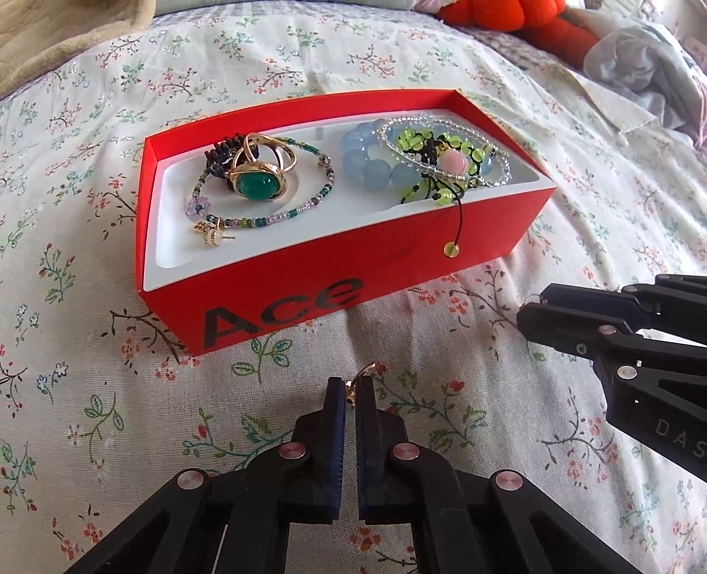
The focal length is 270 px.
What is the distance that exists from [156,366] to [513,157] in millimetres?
196

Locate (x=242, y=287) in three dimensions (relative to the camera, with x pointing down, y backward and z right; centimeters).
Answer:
(-0.3, -10.1, -3.6)

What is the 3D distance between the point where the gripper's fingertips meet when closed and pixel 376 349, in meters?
0.019

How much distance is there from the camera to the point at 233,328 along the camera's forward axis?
12.2cm

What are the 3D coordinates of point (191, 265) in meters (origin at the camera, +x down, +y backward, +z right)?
(-0.009, -0.088, -0.048)

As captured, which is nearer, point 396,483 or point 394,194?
point 396,483

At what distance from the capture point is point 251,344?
13.6 cm

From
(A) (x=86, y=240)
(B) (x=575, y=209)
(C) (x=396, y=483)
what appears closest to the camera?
(C) (x=396, y=483)

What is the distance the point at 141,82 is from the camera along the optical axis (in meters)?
0.246

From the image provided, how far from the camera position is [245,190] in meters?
0.115

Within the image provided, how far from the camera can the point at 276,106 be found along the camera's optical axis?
0.137 metres

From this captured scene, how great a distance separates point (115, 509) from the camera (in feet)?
0.281

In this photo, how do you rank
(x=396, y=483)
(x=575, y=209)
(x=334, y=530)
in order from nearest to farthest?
(x=396, y=483) → (x=334, y=530) → (x=575, y=209)

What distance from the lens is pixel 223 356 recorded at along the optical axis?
0.131 metres

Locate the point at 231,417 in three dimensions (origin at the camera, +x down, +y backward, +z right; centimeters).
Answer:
(4.8, -11.8, -4.9)

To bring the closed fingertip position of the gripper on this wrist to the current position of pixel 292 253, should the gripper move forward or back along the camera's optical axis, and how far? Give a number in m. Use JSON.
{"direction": "back", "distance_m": 0.034}

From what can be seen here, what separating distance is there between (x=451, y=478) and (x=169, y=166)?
16.2 cm

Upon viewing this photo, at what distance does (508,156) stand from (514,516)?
15.3 centimetres

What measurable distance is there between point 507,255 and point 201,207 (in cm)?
16.3

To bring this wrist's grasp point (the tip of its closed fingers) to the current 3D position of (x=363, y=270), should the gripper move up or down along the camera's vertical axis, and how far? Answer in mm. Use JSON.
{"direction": "up", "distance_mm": 45}

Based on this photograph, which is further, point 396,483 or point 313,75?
point 313,75

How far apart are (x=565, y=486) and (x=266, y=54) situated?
431mm

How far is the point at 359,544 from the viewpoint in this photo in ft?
0.323

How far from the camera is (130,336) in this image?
0.125 metres

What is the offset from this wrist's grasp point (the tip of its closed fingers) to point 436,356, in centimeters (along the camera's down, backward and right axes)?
(-0.9, -0.8, 3.6)

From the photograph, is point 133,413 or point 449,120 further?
point 449,120

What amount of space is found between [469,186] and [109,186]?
219 mm
